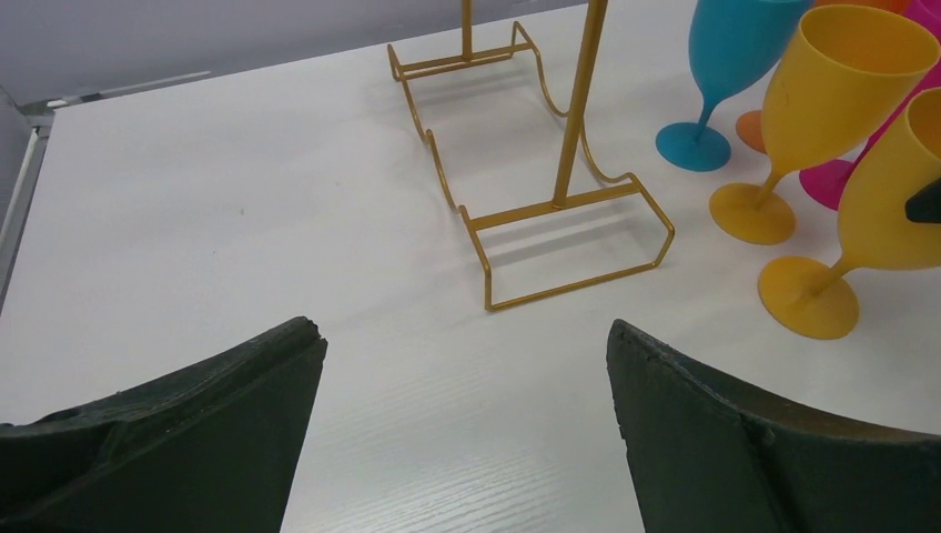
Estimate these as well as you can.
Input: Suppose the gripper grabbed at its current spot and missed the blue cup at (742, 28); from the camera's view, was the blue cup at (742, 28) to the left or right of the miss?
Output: Right.
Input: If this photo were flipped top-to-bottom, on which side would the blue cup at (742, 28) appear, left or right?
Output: Right.
